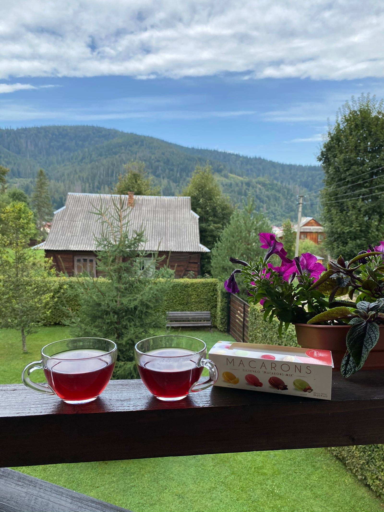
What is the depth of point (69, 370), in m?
0.533
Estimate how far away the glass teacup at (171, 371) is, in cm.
54.2
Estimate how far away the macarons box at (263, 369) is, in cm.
56.0
